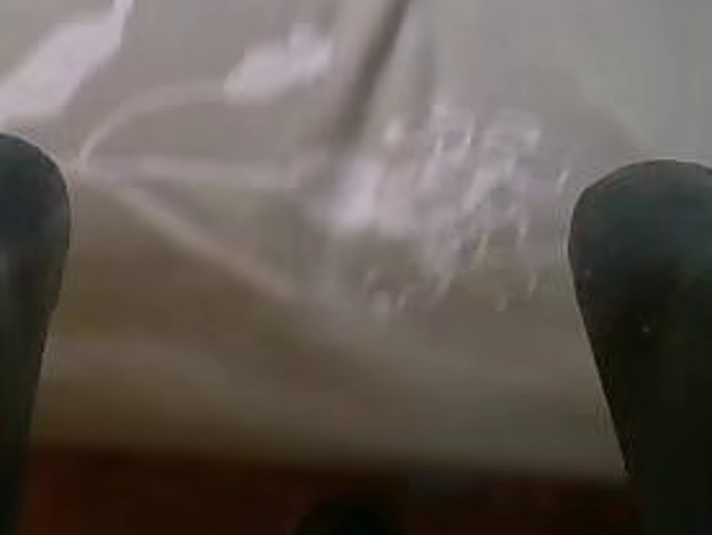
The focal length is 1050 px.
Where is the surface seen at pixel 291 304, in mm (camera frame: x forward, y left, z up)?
(289, 19, -10)

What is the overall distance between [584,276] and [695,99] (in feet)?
0.65

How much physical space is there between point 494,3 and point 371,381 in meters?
0.11

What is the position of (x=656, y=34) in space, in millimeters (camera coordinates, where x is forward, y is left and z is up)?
(285, -82, 64)

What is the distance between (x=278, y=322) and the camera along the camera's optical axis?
0.29 meters

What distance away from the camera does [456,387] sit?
0.30 metres

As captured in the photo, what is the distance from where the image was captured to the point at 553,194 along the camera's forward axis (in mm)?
281

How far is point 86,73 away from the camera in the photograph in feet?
0.92

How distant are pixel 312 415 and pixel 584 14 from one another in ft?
0.45

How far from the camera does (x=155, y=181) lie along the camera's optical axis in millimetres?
281

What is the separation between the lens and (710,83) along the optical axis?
11.19 inches

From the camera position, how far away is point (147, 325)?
11.60 inches

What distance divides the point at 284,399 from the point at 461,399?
0.05 metres

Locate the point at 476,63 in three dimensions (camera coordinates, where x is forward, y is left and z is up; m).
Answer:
(0.283, -0.033, 0.056)

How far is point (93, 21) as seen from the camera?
0.927 ft

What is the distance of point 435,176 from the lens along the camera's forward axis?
0.28 metres
